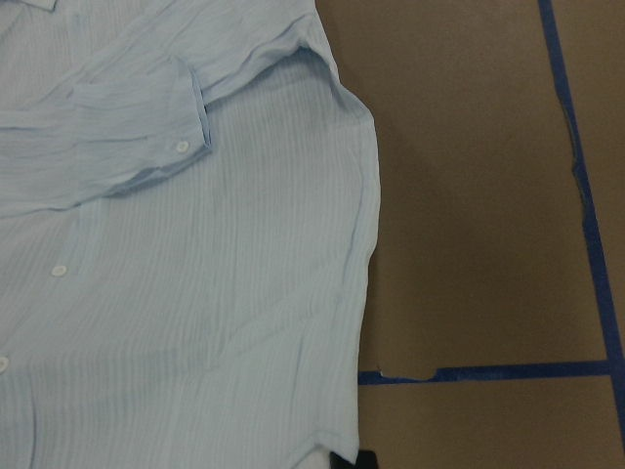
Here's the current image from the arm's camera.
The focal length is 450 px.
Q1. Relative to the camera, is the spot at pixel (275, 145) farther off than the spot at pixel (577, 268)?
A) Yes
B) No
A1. A

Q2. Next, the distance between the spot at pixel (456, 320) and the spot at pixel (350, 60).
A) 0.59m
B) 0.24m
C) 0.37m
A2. B

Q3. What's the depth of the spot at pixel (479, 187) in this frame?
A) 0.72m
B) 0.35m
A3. B

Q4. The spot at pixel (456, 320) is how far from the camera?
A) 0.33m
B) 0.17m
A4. A

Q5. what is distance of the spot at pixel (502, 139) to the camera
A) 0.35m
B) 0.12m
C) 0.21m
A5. A

